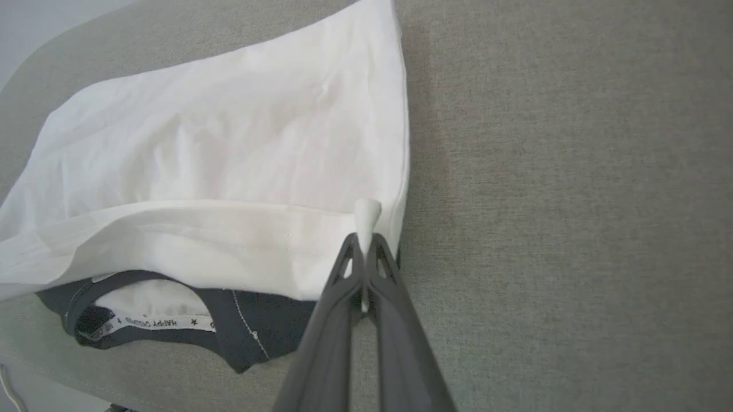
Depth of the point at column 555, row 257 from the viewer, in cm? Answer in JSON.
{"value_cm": 13.6}
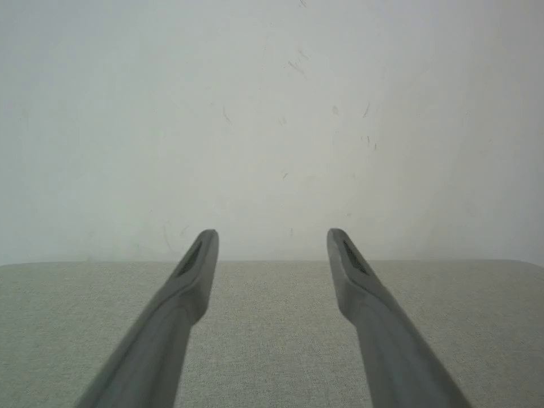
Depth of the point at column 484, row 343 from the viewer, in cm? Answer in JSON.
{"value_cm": 31.3}
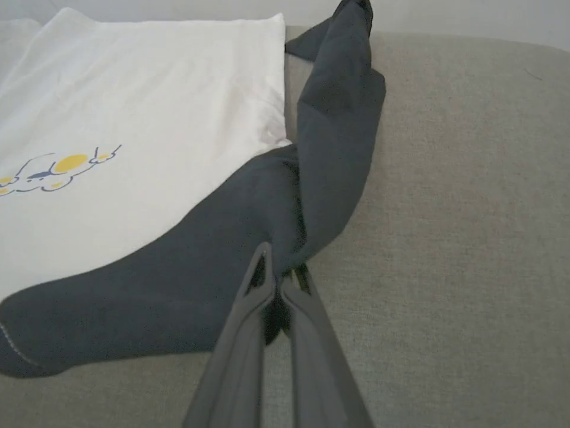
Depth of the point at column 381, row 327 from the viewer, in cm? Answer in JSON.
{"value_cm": 17.8}
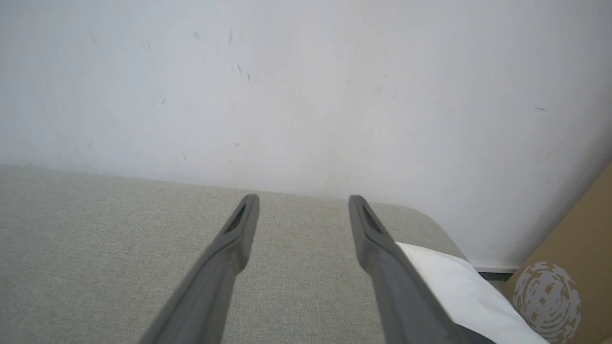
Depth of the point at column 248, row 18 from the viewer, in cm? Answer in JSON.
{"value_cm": 41.9}
